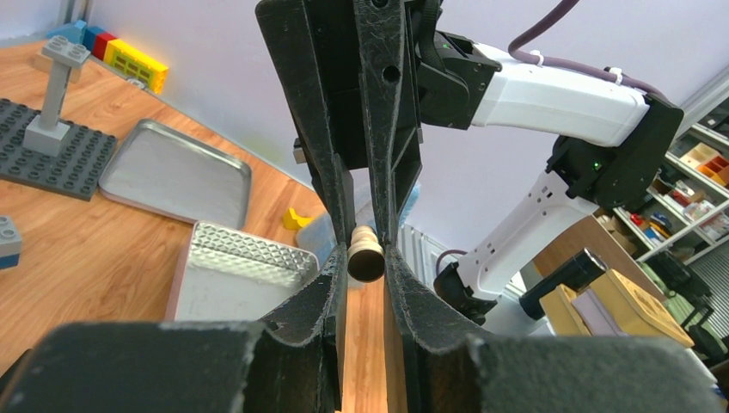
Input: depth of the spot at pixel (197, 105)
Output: 0.751 m
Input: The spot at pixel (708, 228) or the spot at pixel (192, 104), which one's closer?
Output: the spot at pixel (192, 104)
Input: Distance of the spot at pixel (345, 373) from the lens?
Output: 0.481 m
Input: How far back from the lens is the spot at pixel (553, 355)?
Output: 0.033 m
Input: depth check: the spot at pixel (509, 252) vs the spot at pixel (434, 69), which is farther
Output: the spot at pixel (509, 252)
